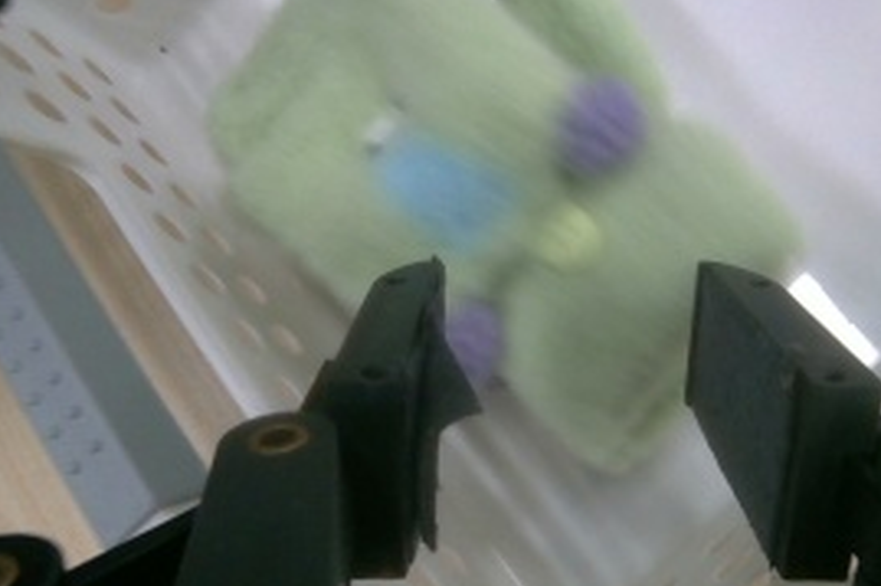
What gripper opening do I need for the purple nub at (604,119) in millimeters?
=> 12 millimetres
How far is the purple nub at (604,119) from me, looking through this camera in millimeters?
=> 100 millimetres
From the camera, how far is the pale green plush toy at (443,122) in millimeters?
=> 119 millimetres
